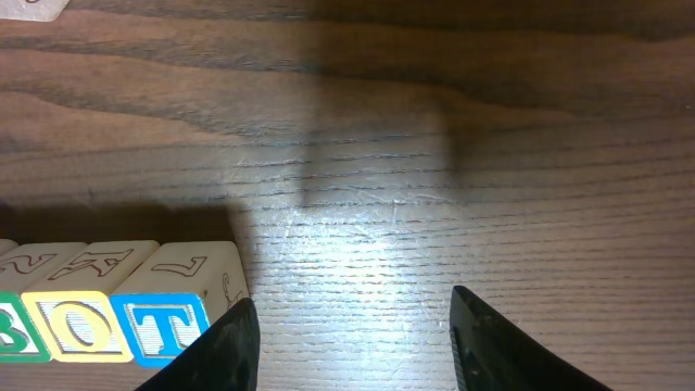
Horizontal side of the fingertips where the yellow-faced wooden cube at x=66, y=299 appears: left
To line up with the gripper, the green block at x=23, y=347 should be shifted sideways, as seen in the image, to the right.
